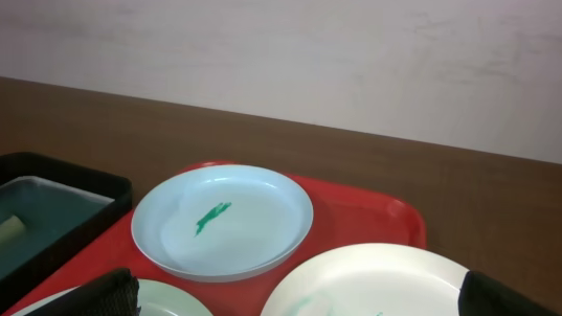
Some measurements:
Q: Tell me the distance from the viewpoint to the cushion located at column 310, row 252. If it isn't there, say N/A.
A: N/A
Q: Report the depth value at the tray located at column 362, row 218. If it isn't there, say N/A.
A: Around 15.5 inches.
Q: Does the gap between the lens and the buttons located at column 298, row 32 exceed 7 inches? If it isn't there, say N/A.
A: N/A
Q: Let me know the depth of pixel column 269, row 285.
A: Pixel column 269, row 285 sits about 12.0 inches away.
